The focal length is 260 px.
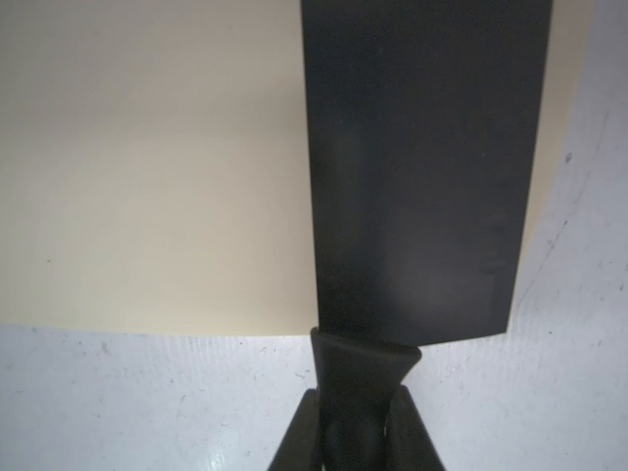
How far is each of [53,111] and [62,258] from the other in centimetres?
5.9

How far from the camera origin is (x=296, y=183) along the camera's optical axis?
4.10 inches

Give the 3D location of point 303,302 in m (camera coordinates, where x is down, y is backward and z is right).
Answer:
(0.028, -0.118, -0.004)

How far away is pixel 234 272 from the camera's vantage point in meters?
0.118

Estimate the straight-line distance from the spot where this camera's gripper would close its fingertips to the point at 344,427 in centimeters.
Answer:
1.9

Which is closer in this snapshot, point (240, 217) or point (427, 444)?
point (427, 444)

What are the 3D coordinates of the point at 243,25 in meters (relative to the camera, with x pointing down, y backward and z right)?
(-0.067, -0.092, -0.024)

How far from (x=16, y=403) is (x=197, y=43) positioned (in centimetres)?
20.9

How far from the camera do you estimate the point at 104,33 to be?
0.096 meters

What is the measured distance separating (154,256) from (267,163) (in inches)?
2.58

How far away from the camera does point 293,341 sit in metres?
0.125

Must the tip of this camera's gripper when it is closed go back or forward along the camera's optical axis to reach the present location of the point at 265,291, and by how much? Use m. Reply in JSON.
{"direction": "forward", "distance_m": 0.025}

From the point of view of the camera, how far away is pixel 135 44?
0.315 feet

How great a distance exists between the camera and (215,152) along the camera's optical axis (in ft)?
0.340

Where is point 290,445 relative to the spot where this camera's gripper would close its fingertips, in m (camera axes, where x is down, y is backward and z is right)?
(-0.003, 0.028, -0.013)

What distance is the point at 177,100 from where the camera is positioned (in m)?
0.100

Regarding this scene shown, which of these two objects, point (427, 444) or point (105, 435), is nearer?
point (427, 444)

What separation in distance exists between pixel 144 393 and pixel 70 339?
45 mm

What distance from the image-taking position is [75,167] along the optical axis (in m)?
0.110

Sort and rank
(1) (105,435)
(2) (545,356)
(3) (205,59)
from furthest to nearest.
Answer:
(1) (105,435)
(2) (545,356)
(3) (205,59)

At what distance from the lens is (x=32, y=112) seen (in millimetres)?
106

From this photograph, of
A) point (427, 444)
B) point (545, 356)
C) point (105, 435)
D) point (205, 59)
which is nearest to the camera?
point (427, 444)

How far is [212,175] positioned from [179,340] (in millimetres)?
80

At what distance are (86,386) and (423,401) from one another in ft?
0.588

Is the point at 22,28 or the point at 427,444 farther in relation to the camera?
the point at 22,28

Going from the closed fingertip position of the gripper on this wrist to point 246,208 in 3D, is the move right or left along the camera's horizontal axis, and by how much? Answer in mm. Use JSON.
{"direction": "left", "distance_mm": 34}

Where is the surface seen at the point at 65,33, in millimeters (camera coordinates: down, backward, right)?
(-68, -97, -89)
